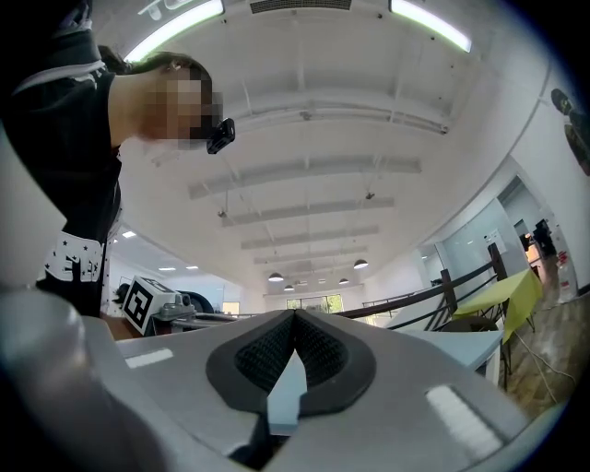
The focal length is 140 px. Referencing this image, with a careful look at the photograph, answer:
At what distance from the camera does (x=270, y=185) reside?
10.237 feet

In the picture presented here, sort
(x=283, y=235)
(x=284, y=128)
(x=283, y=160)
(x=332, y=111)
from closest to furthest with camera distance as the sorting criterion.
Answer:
1. (x=332, y=111)
2. (x=284, y=128)
3. (x=283, y=160)
4. (x=283, y=235)

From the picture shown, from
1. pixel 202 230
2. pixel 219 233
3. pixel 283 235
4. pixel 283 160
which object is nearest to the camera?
pixel 283 160

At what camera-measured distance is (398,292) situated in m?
4.14

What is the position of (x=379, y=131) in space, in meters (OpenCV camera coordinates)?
(1.583, -2.021, 1.986)

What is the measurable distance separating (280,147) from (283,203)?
160.7cm

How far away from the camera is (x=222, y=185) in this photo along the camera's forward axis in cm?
282.8

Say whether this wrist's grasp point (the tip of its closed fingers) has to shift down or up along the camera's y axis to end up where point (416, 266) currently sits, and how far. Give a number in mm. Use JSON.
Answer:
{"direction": "down", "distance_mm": 752}

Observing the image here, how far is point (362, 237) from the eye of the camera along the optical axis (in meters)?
5.42

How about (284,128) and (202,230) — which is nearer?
(284,128)

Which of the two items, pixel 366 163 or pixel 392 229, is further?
pixel 392 229

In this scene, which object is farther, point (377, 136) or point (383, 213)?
point (383, 213)

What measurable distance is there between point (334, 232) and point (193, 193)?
4660mm

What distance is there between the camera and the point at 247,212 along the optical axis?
3862 mm

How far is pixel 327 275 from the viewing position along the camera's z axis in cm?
750.8

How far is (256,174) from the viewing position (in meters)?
2.76

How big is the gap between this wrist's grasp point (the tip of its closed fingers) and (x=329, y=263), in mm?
7359

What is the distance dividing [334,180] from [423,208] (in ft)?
8.04

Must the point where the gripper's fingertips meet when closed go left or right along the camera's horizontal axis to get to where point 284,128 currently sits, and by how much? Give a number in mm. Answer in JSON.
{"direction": "left", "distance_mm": 156}

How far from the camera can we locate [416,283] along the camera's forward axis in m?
3.29

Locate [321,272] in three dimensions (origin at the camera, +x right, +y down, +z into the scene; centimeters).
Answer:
(149.8, 182.1, 760.4)

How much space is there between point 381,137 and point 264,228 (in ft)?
13.15

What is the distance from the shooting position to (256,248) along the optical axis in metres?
5.33

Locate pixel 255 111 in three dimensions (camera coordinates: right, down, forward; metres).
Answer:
(-0.539, -1.806, 1.519)

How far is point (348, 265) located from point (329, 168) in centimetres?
580.0

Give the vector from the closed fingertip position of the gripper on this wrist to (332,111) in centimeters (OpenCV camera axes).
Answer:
(58.4, -200.9, 154.0)

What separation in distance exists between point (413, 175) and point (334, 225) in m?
2.91
